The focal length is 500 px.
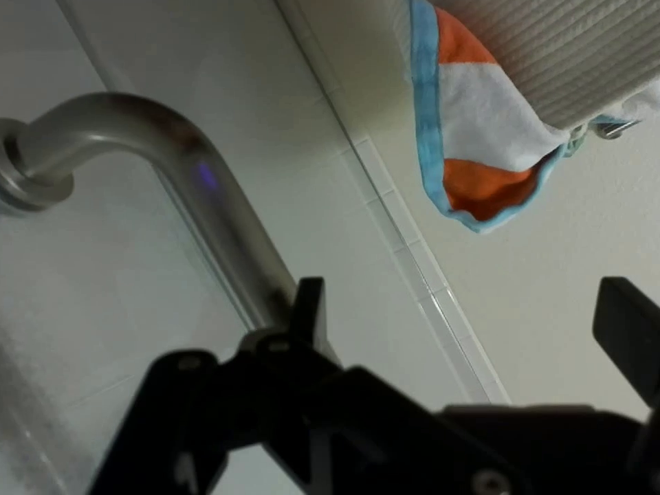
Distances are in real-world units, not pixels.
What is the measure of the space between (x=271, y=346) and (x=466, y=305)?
3.106 feet

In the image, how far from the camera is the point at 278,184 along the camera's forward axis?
89.5 cm

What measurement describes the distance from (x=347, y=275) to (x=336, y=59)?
1.346ft

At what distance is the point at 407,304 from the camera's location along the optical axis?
1.01m

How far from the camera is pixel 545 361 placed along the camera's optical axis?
1003 mm

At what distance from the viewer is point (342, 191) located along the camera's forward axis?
0.96 m

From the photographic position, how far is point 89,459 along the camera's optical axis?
0.665 ft

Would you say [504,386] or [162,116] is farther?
[504,386]

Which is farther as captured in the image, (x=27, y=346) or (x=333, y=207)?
(x=333, y=207)

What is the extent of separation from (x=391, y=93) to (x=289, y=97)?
0.19 meters

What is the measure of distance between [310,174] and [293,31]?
27.0cm

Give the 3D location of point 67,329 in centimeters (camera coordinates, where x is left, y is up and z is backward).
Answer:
(10.3, -3.3, -20.8)

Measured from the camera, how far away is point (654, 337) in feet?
0.40

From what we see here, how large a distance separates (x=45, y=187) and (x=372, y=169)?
0.83 meters

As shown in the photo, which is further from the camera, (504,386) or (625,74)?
(504,386)

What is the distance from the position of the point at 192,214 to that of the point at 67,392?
3.91 inches

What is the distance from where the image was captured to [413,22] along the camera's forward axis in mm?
420

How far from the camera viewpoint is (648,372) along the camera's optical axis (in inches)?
4.94

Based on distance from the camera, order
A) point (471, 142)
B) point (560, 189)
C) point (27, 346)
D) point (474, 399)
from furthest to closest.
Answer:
point (474, 399)
point (560, 189)
point (471, 142)
point (27, 346)

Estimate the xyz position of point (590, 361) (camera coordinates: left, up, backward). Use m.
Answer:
(-0.531, -0.233, -0.987)

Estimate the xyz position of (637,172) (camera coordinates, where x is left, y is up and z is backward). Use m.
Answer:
(-0.571, 0.140, -0.895)

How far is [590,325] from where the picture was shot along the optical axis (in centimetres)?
97.2

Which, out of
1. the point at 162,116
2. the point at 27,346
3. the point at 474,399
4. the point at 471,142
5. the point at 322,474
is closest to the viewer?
the point at 322,474
